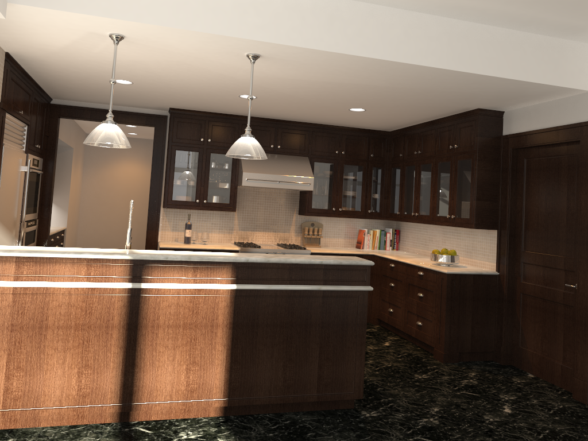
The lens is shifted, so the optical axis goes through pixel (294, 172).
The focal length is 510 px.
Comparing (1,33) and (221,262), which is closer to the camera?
(221,262)

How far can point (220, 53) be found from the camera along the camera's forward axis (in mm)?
3871

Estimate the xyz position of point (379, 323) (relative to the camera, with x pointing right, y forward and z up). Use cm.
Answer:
(109, 649, -193)

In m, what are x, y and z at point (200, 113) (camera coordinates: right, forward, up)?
(-1.19, 6.44, 0.74)

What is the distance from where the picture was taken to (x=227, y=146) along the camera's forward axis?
6521mm

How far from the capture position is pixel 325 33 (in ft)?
12.0

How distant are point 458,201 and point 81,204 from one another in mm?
7062

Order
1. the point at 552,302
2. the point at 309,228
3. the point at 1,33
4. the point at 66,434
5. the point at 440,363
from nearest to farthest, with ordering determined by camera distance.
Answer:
the point at 66,434 → the point at 1,33 → the point at 552,302 → the point at 440,363 → the point at 309,228

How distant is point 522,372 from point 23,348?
431 centimetres

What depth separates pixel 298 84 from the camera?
4718 mm

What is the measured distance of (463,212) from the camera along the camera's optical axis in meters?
5.42

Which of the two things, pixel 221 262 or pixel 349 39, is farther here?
pixel 349 39

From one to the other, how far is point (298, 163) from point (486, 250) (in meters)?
2.53

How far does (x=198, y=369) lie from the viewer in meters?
3.38

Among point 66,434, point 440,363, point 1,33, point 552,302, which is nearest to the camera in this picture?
point 66,434

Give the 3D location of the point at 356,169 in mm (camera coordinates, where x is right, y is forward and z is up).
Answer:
(863, 7025, 40)

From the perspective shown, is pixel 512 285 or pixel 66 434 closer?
pixel 66 434

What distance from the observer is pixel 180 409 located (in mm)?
3401

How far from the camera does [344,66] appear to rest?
13.2ft

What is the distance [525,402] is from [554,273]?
1224mm

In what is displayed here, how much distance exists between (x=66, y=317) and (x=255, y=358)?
4.11 feet

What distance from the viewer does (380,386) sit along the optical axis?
4.26 meters

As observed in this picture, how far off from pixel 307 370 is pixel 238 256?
0.95 m
